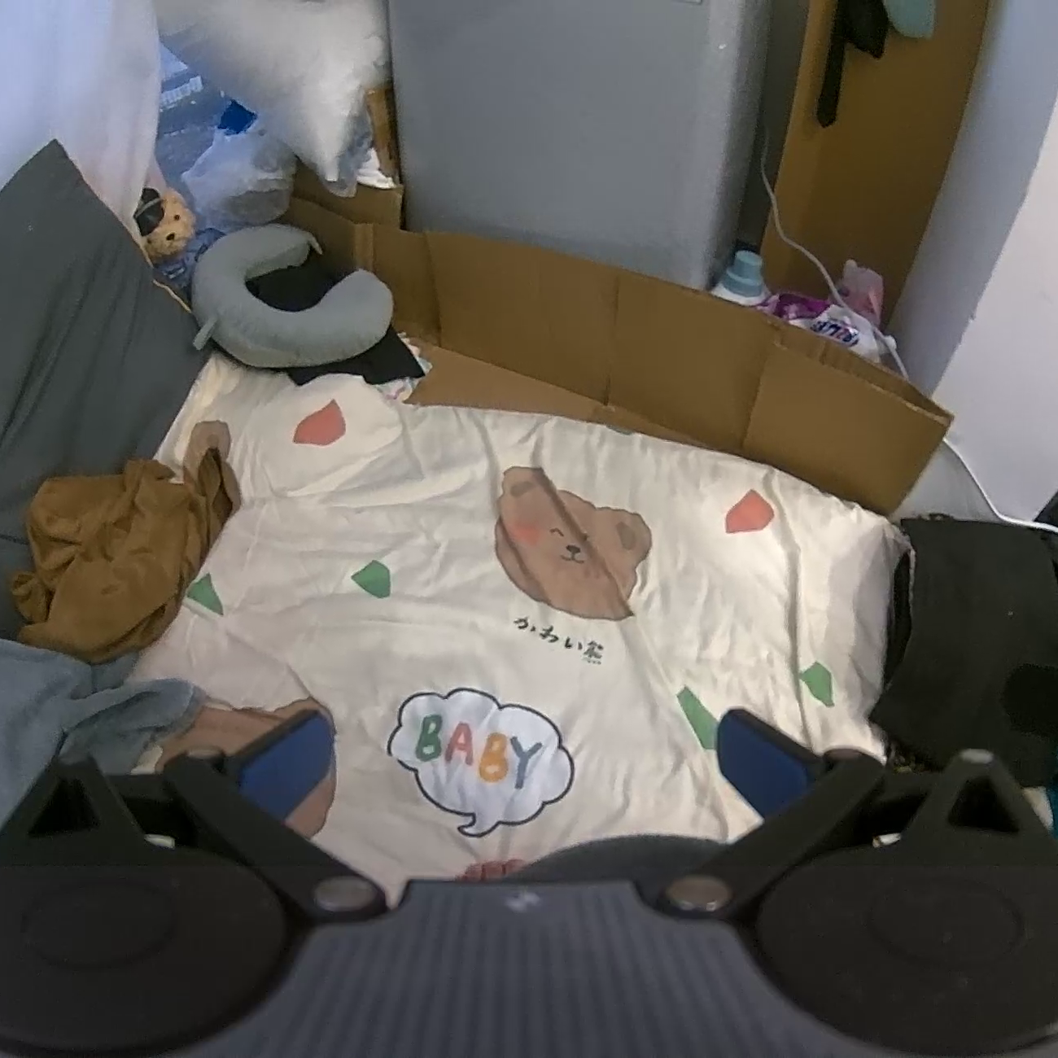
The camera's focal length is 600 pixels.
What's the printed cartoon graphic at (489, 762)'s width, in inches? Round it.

Somewhere near 5 in.

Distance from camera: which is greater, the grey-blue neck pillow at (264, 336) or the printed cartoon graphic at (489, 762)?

I'd go with the grey-blue neck pillow.

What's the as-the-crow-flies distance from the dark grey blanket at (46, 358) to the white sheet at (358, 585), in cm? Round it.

~51 cm

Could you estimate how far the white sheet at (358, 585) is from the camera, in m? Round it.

I'd estimate 0.66 m.

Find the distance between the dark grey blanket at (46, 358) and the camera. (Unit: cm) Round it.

53 cm.

